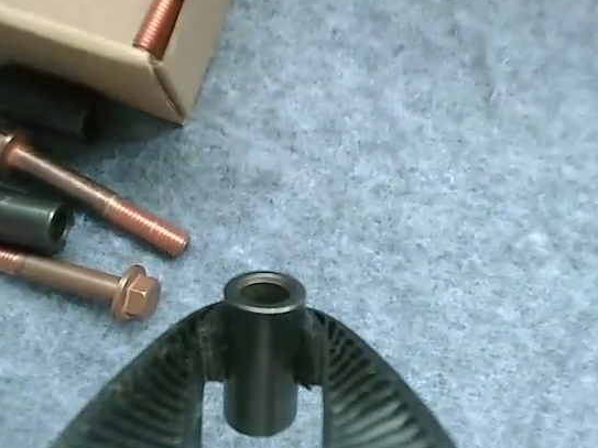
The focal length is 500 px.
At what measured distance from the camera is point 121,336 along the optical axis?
0.568 ft

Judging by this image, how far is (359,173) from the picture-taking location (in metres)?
0.18

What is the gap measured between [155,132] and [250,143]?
3.5 centimetres

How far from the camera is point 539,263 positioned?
0.592 ft

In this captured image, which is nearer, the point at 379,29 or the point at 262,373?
the point at 262,373

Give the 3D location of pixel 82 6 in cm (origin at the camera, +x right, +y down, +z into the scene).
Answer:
(-7.9, -8.0, 18.2)

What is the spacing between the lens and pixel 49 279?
0.17m

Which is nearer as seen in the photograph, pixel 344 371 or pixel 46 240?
pixel 344 371

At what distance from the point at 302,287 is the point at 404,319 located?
0.232 ft

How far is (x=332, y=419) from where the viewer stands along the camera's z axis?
89mm

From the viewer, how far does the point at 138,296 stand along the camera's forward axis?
161 millimetres

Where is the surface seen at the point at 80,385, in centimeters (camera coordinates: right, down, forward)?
(-7.5, 5.6, 17.1)

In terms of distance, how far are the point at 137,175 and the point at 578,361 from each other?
0.17 metres

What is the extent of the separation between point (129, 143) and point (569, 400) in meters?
0.18

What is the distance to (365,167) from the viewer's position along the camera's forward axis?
7.15 inches

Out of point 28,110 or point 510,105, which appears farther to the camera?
point 510,105

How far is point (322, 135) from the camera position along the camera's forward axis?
0.18 m

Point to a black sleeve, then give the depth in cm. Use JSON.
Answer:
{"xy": [261, 383], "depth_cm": 11.5}
